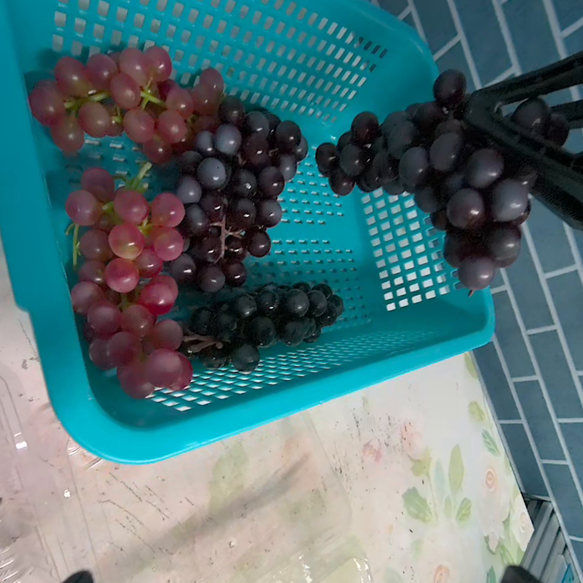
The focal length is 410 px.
Identify whether the teal basket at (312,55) is left or right of the gripper in the image.
Right

In the picture from the camera on the wrist, what's the up/down difference between the teal basket and the gripper's direction line?
133mm up

Along the gripper's forward direction, how far do the fingertips have left to the teal basket?
325mm

